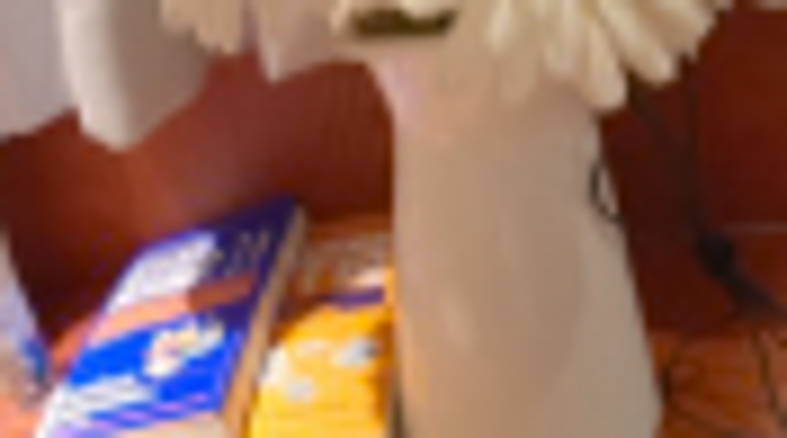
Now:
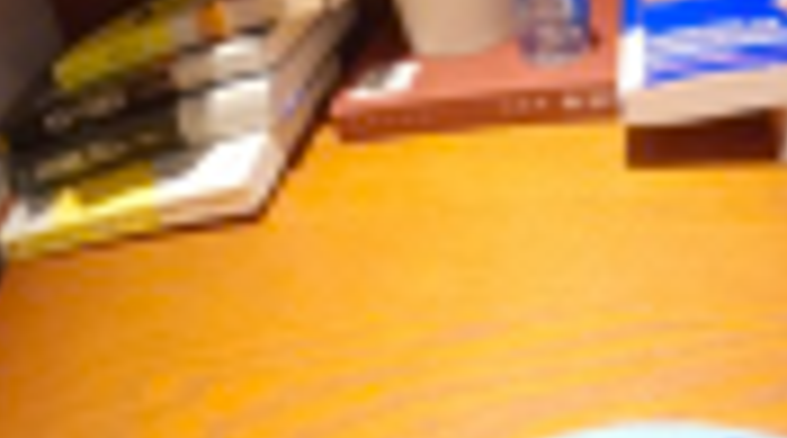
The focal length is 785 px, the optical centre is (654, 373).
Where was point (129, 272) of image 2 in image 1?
out of view
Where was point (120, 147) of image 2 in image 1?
out of view
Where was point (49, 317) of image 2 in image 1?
out of view
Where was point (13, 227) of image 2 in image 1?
out of view
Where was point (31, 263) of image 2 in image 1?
out of view
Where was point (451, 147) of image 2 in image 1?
out of view
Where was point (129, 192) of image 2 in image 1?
out of view
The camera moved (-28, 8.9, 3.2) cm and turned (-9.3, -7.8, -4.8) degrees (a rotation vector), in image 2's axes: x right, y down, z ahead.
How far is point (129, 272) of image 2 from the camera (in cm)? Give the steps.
In image 1: out of view, so can't triangulate
Estimated depth: about 33.9 cm
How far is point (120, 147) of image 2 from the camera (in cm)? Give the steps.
In image 1: out of view, so can't triangulate
Estimated depth: about 35.0 cm
